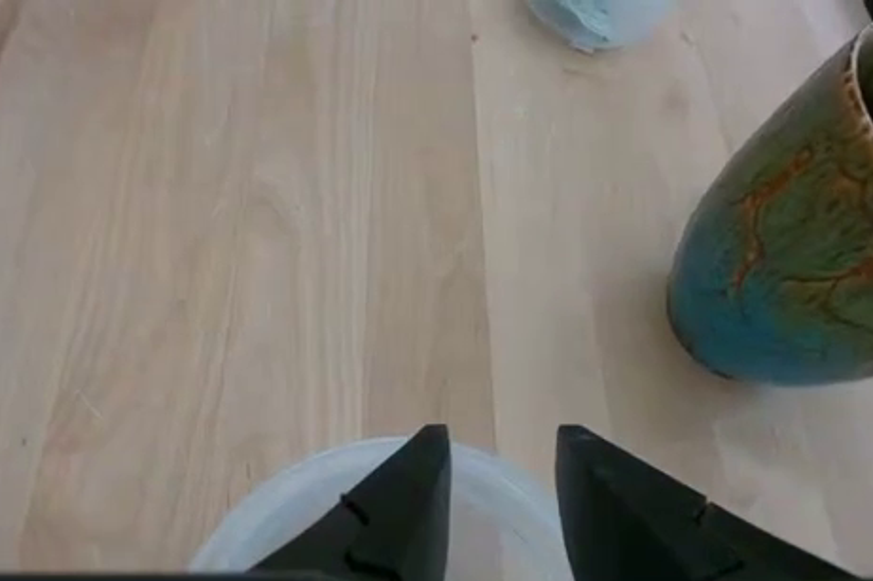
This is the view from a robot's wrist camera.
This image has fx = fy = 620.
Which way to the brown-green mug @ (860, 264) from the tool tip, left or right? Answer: Right
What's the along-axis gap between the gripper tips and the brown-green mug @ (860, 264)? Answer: 7.2 cm
